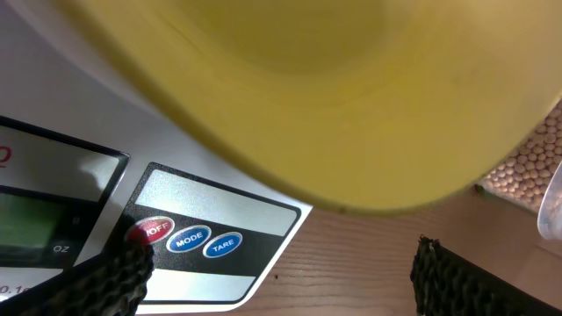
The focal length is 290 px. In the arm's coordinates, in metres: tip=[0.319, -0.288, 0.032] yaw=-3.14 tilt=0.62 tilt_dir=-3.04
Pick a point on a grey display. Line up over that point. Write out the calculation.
Grey display: at (44, 211)
Going straight down, the gripper lands at: (246, 224)
Gap right in the picture ≈ -0.058 m
Gap up in the picture ≈ 0.026 m
Picture right, in the arm's axes = (cos(yaw), sin(yaw)) = (cos(-3.14), sin(-3.14)) = (-1.000, -0.002)
Picture up, in the arm's axes = (-sin(yaw), cos(yaw)) = (0.002, -1.000)
Move = gap right × picture right + gap up × picture up = -0.058 × (-1.000, -0.002) + 0.026 × (0.002, -1.000) = (0.058, -0.026) m
New position = tip + move = (0.319, -0.288) + (0.058, -0.026) = (0.377, -0.314) m
Length of the move = √(0.058² + (-0.026)²) = 0.064 m
Lined up already (within 0.02 m)? 0.064 ≥ 0.02, so no
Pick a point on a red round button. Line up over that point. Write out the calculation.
Red round button: at (151, 230)
Going straight down, the gripper lands at: (246, 224)
Gap right in the picture ≈ -0.034 m
Gap up in the picture ≈ 0.010 m (measured parallel to the ground, though from here the point appears below the landing spot)
Picture right, in the arm's axes = (cos(yaw), sin(yaw)) = (cos(-3.14), sin(-3.14)) = (-1.000, -0.002)
Picture up, in the arm's axes = (-sin(yaw), cos(yaw)) = (0.002, -1.000)
Move = gap right × picture right + gap up × picture up = -0.034 × (-1.000, -0.002) + 0.010 × (0.002, -1.000) = (0.034, -0.010) m
New position = tip + move = (0.319, -0.288) + (0.034, -0.010) = (0.353, -0.298) m
Length of the move = √(0.034² + (-0.010)²) = 0.035 m
Lined up already (within 0.02 m)? 0.035 ≥ 0.02, so no
